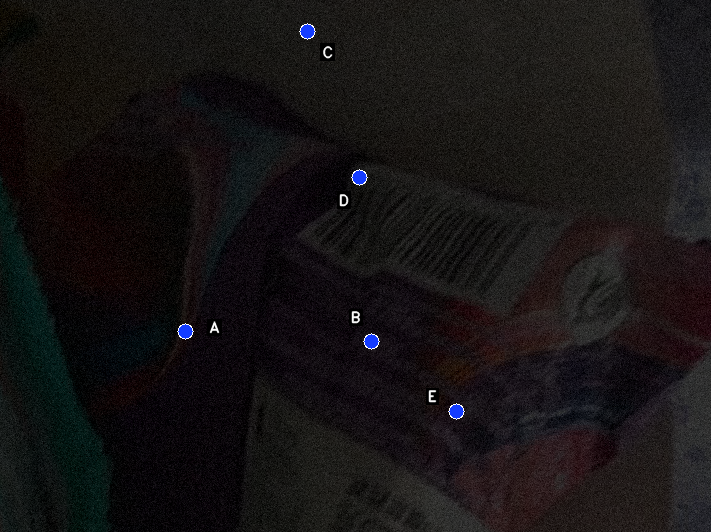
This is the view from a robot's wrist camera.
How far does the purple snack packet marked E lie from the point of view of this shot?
Estimated at 4.4 inches.
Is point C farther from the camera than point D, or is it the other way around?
Point C is deeper.
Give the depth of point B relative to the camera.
It's 4.7 inches away.
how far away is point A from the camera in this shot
Roughly 5.3 inches from the viewpoint.
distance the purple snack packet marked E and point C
roughly 3.1 inches
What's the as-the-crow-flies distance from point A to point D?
Best guess: 1.3 inches.
